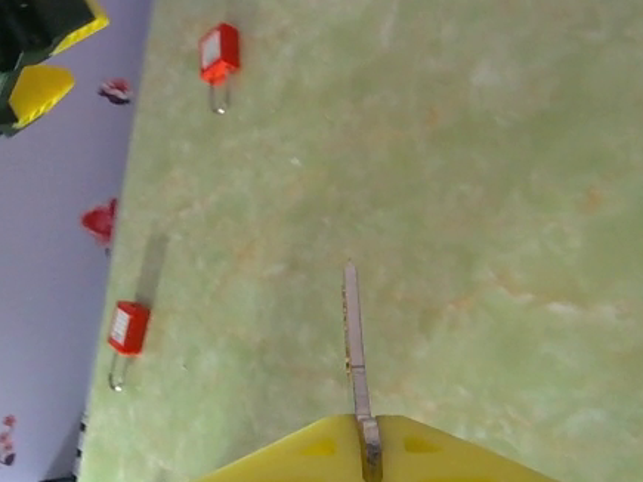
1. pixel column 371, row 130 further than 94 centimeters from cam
no
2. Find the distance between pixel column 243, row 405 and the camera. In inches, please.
~18.2 inches
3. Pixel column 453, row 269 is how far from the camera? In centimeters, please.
~34.0 centimeters
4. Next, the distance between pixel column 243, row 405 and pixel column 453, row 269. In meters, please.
~0.217 meters
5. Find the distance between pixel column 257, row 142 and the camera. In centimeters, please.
~50.4 centimeters
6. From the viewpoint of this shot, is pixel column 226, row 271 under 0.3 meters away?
no
